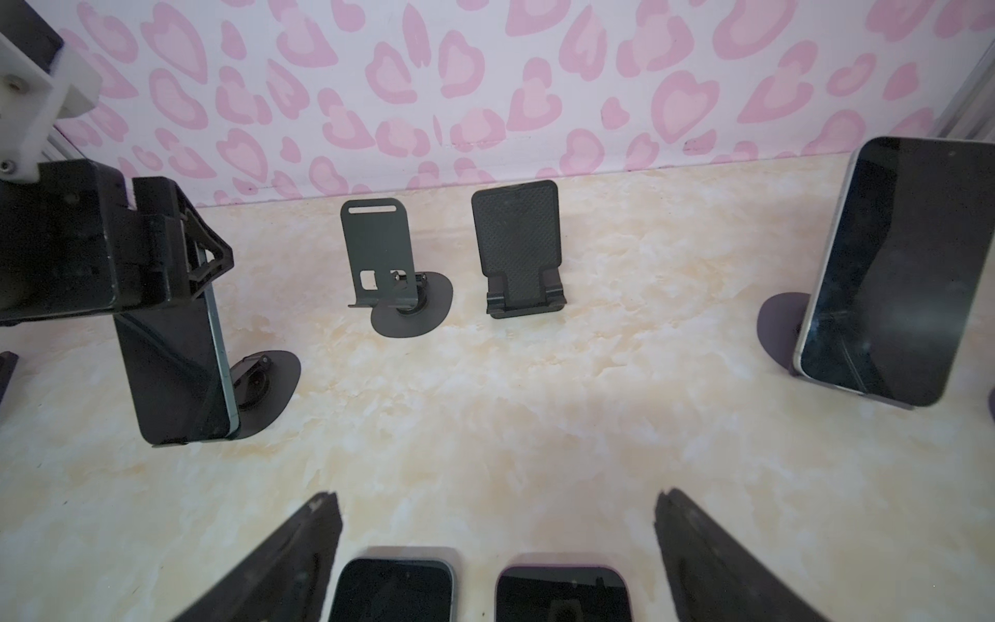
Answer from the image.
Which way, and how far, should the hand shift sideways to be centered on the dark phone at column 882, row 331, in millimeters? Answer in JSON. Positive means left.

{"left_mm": -239}

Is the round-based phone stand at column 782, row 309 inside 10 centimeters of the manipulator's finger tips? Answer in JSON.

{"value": false}

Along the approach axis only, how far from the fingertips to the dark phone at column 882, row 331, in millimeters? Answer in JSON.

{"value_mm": 120}

